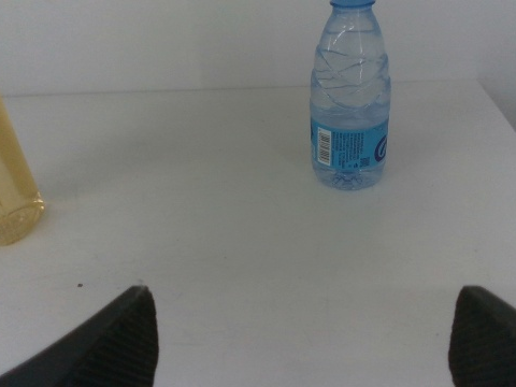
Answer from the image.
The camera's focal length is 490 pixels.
1. What's the approach-axis offset to the bottle near (350, 80) from the fingertips?
27.0 cm.
2. Left or right of the claw is the bottle near (350, 80)?
Right.
